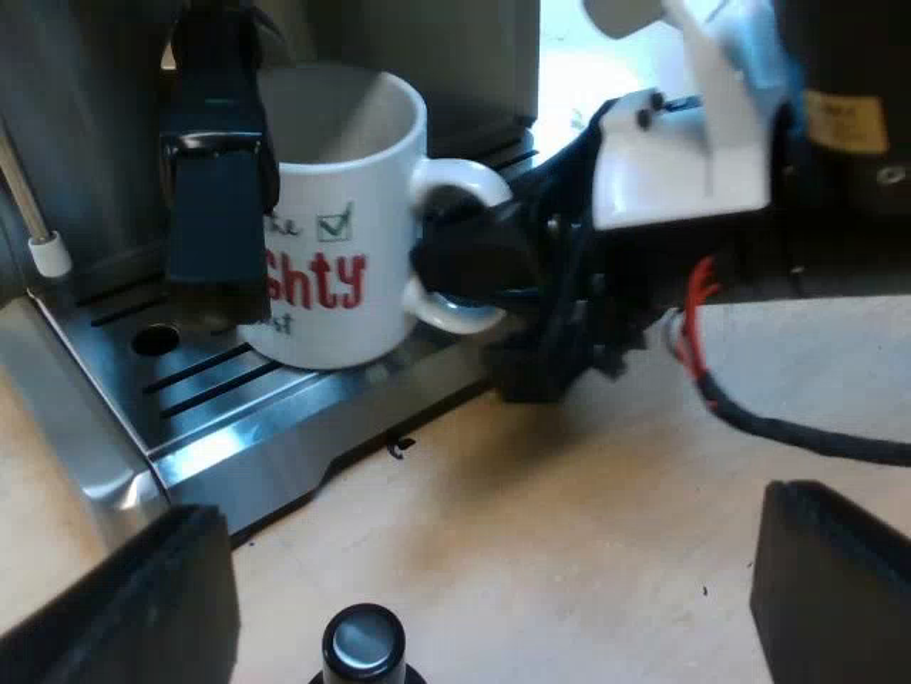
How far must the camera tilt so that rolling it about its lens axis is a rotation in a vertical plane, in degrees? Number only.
43
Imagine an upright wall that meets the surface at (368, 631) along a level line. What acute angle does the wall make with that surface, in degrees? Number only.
88
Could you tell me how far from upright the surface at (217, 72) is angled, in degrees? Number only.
88
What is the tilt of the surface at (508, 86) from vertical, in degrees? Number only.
1
